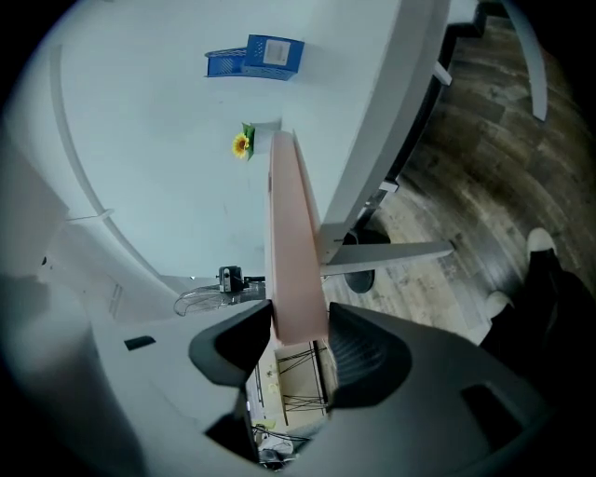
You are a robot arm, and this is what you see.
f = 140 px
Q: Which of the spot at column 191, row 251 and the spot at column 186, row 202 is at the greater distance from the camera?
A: The spot at column 191, row 251.
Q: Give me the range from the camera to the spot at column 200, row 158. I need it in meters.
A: 0.54 m.
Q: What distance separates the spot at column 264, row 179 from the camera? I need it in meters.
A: 0.69 m.
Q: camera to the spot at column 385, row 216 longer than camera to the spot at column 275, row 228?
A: Yes.
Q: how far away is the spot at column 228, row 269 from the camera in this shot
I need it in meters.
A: 0.87 m.
